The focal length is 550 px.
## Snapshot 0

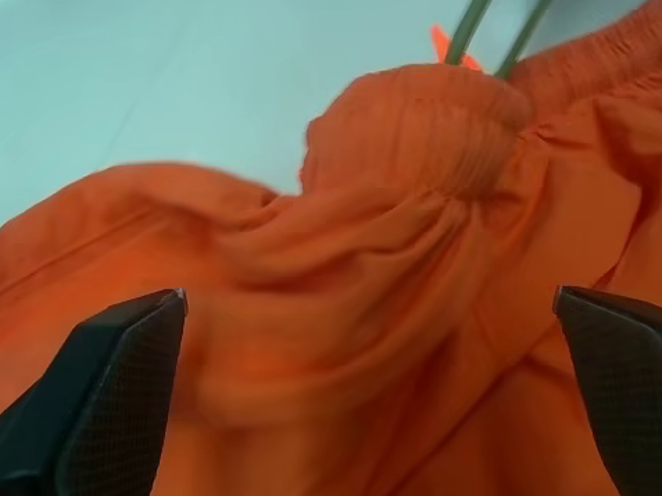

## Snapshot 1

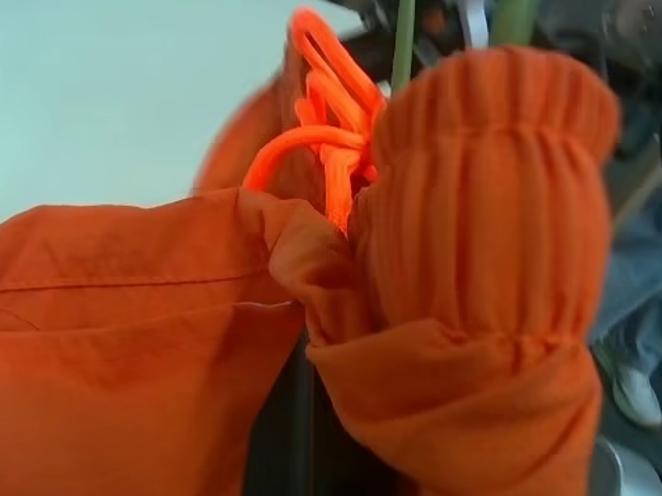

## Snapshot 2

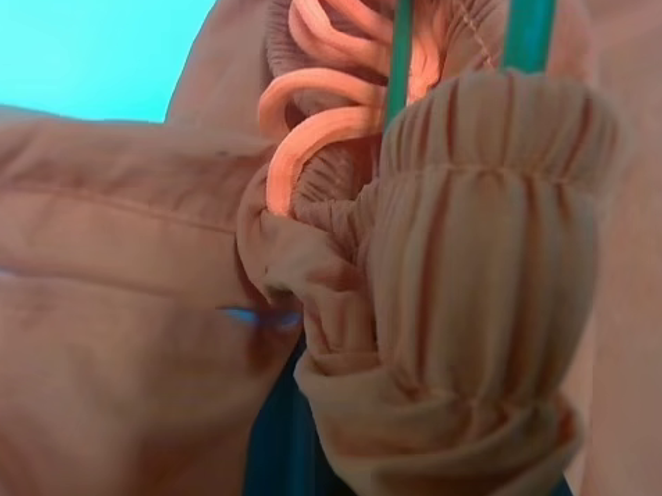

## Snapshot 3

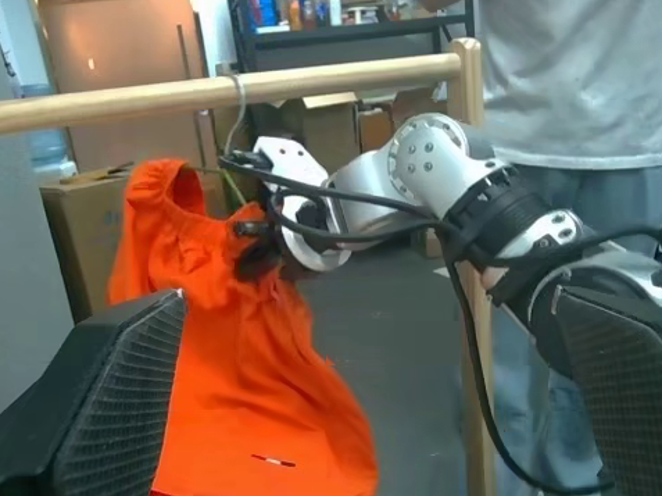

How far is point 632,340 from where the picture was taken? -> 0.080 m
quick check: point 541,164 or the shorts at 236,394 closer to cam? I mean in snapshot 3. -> the shorts at 236,394
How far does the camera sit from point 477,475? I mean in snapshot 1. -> 0.062 m
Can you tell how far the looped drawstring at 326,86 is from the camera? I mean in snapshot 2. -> 0.092 m
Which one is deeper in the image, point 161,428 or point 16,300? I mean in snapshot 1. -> point 16,300
